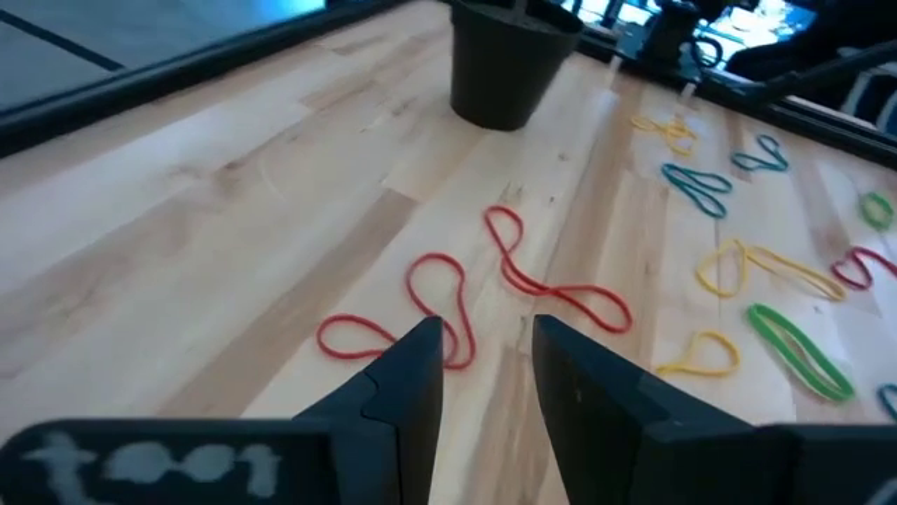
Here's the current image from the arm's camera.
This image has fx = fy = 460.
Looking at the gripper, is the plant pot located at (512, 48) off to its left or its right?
Right
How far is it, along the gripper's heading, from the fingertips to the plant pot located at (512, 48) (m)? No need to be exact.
Roughly 0.31 m
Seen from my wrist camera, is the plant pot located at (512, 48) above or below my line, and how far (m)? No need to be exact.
0.09 m up
